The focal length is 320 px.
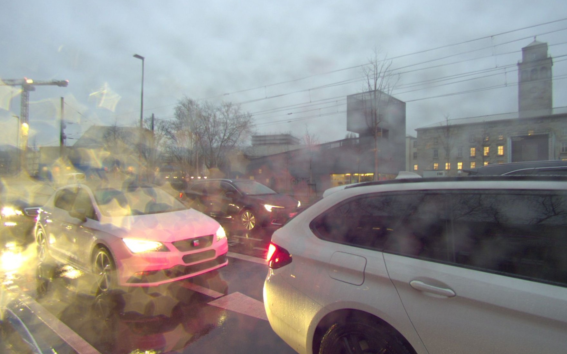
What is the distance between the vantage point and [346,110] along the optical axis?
45.3m

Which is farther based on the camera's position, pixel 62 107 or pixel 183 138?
pixel 183 138

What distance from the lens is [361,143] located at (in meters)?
43.7

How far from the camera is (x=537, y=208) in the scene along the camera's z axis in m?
1.60

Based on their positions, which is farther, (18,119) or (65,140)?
(18,119)

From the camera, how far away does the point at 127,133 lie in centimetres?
7197

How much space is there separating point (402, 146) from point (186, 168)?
1527 inches

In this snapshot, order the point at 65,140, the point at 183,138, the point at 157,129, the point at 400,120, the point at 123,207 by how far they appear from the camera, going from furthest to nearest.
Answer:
the point at 157,129, the point at 183,138, the point at 400,120, the point at 65,140, the point at 123,207

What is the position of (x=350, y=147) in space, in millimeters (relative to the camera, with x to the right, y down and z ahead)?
(9462, -4040, 44836)

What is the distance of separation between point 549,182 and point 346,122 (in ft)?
148

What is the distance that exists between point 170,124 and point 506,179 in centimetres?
6628

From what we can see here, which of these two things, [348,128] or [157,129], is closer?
[348,128]

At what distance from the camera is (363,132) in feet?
156

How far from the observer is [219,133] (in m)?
73.2

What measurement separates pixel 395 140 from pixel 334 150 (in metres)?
8.92

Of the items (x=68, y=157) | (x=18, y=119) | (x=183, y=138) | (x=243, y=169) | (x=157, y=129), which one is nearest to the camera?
(x=68, y=157)

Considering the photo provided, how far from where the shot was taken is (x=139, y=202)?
6028 mm

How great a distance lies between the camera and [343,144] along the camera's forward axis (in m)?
45.7

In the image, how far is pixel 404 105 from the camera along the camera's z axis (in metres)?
49.0

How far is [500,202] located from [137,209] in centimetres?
575

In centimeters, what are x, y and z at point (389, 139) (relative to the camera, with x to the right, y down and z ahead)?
(1482, -518, 4486)

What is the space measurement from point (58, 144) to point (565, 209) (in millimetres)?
36145

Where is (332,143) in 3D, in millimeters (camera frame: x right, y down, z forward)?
(7252, -4747, 46881)
